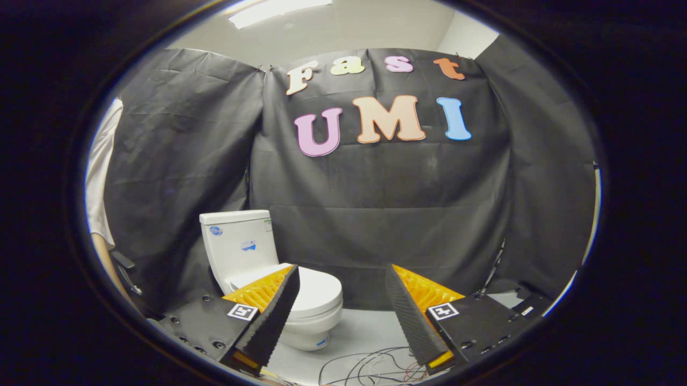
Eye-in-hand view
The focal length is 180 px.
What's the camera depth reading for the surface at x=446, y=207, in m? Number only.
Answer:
0.78
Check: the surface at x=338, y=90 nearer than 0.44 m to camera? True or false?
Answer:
False.
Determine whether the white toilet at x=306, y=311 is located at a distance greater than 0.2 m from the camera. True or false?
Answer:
True.
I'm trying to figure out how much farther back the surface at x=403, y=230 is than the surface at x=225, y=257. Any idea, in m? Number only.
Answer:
0.28
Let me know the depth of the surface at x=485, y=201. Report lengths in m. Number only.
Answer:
0.72
